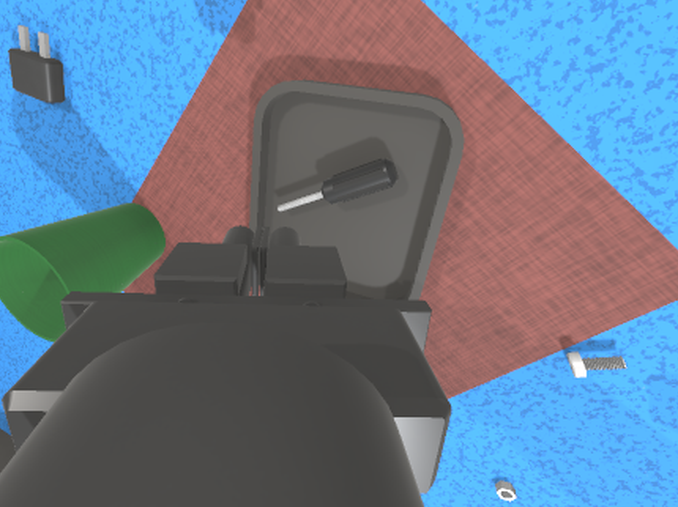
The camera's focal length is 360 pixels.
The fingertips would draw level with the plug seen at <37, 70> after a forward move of 6.9 inches.
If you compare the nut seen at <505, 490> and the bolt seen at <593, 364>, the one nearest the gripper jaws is the bolt.
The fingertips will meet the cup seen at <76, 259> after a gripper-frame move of 5.3 inches to the left, 1.7 inches down and 3.3 inches forward.
